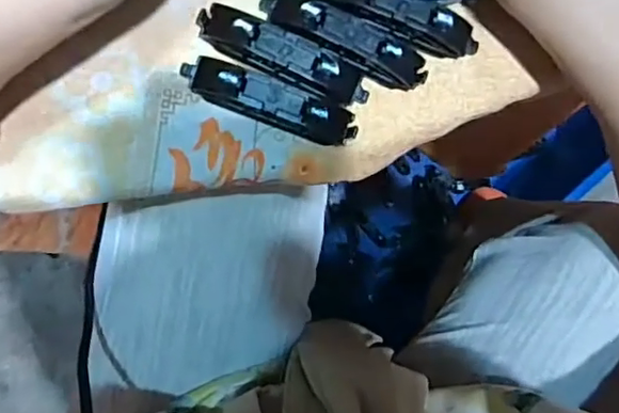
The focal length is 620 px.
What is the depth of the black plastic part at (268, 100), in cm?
28.2
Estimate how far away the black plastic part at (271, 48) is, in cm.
28.2
